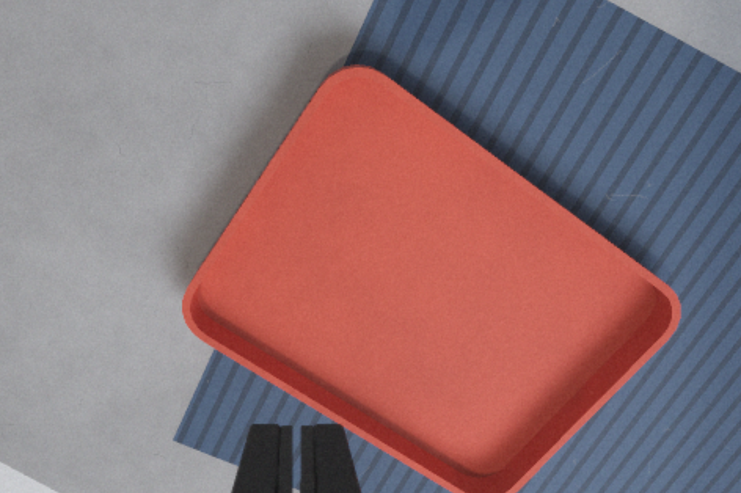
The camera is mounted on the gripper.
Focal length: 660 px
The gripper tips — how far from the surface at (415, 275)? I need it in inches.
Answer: 7.8 inches
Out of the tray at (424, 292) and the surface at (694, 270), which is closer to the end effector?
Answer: The tray
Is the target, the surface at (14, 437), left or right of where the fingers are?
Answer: Left
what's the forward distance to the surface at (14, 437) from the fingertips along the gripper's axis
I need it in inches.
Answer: 7.8 inches
